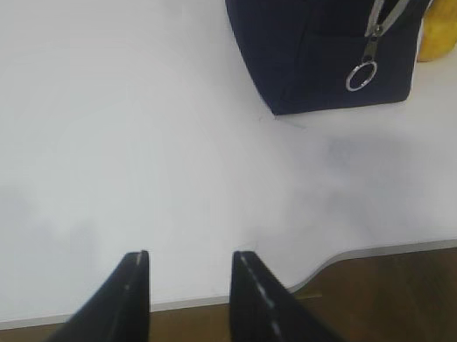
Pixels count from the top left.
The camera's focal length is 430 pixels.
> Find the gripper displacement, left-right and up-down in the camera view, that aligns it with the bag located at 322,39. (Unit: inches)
3.6 inches right, then 2.1 inches up
